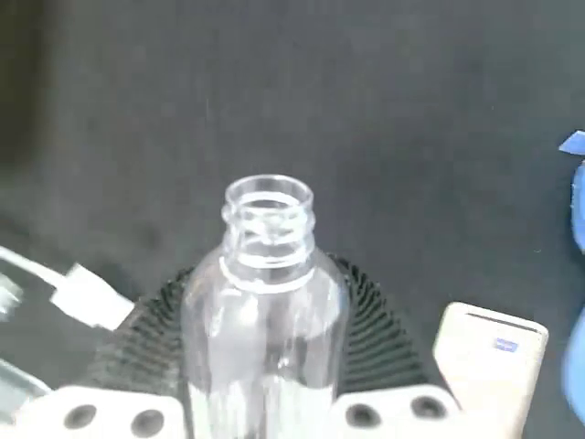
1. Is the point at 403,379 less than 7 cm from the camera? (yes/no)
no
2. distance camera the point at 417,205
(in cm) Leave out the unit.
26.7
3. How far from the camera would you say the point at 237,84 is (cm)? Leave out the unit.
23.5
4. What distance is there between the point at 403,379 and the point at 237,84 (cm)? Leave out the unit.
19.4
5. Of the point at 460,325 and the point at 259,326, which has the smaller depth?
point at 259,326
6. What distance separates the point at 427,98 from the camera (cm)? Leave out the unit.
26.0
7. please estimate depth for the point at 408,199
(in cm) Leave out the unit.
26.5
